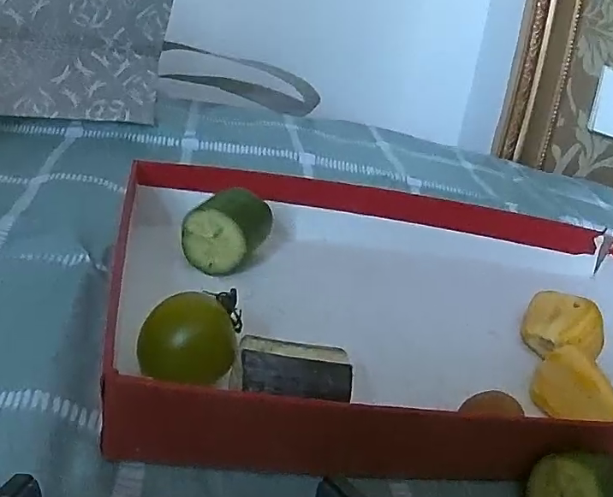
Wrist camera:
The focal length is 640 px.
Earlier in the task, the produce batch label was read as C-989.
### I'm wondering how far the small brown fruit at [490, 404] is from the green stub at [576, 492]. In m, please.
0.045

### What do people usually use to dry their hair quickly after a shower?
A hair dryer

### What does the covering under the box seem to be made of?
Woven fabric

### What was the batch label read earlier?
The batch label was C-989.

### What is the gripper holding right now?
Nothing

### Tell me if the dark chunk at [298, 368] is nearer to the camera than 0.37 m.
Yes.

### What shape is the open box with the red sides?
The box is rectangular.

